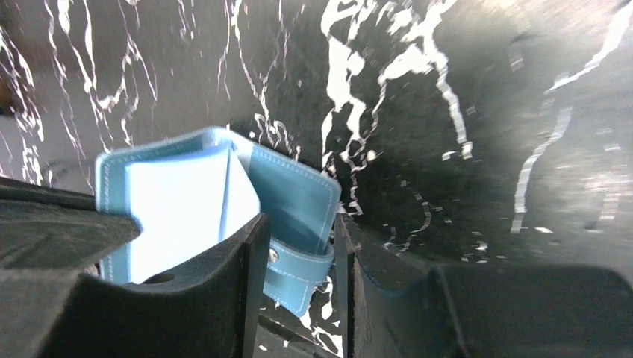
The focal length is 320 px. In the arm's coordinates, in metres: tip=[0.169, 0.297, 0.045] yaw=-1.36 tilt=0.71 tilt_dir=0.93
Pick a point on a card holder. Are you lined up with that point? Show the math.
Card holder: at (240, 180)
Spot straight below the gripper: (326, 199)
Gap right in the image ≈ -0.051 m
Gap up in the image ≈ 0.005 m
Image right, in the arm's axes = (cos(yaw), sin(yaw)) = (cos(-1.36), sin(-1.36)) = (0.209, -0.978)
Image up, in the arm's axes = (-sin(yaw), cos(yaw)) = (0.978, 0.209)
Move = gap right * image right + gap up * image up = -0.051 * (0.209, -0.978) + 0.005 * (0.978, 0.209) = (-0.006, 0.051) m
Goal = tip + move = (0.169, 0.297) + (-0.006, 0.051) = (0.163, 0.348) m
Distance to move = sqrt((-0.006)^2 + 0.051^2) = 0.051 m
Lined up (within 0.02 m)? 0.051 >= 0.02, so no
